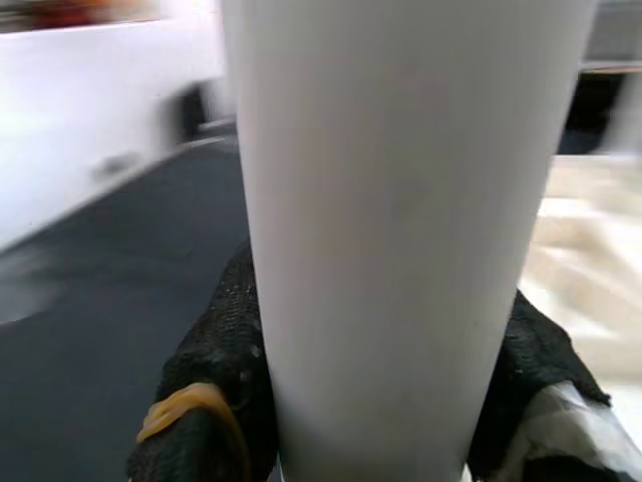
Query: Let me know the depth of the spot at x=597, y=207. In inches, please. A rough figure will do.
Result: around 14 inches
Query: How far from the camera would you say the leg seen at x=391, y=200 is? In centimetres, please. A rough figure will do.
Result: around 5 centimetres
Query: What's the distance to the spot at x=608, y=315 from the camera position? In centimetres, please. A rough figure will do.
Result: around 25 centimetres
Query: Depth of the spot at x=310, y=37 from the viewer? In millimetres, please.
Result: around 41 millimetres
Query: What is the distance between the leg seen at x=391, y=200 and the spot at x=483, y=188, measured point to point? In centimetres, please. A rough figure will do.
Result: around 1 centimetre
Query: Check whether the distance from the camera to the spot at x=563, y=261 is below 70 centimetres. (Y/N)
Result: Y
